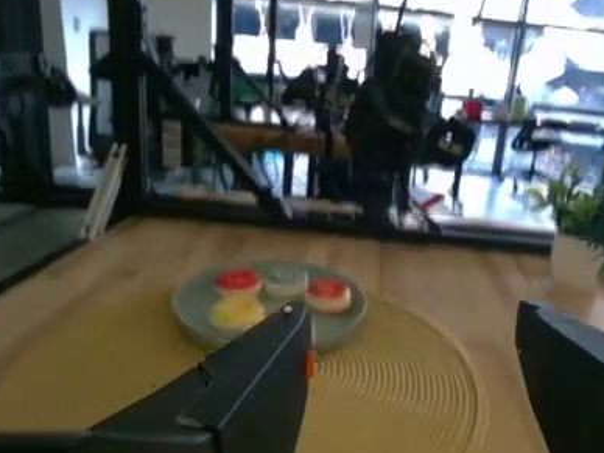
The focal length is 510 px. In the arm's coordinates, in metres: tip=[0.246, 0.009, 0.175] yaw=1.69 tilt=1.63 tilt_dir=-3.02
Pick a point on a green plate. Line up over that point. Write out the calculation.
Green plate: at (195, 298)
Where the gripper would land: below the image
Gap right in the image: about -0.181 m
Gap up in the image: about 0.358 m
Image right, in the arm's axes = (cos(yaw), sin(yaw)) = (cos(1.69), sin(1.69)) = (-0.119, 0.993)
Image up, in the arm's axes = (-sin(yaw), cos(yaw)) = (-0.993, -0.119)
Move = gap right * image right + gap up * image up = -0.181 * (-0.119, 0.993) + 0.358 * (-0.993, -0.119) = (-0.334, -0.222) m
Goal = tip + move = (0.246, 0.009) + (-0.334, -0.222) = (-0.088, -0.213) m
Distance to move = sqrt((-0.334)^2 + (-0.222)^2) = 0.401 m
Lined up already (within 0.02 m)? 0.401 >= 0.02, so no
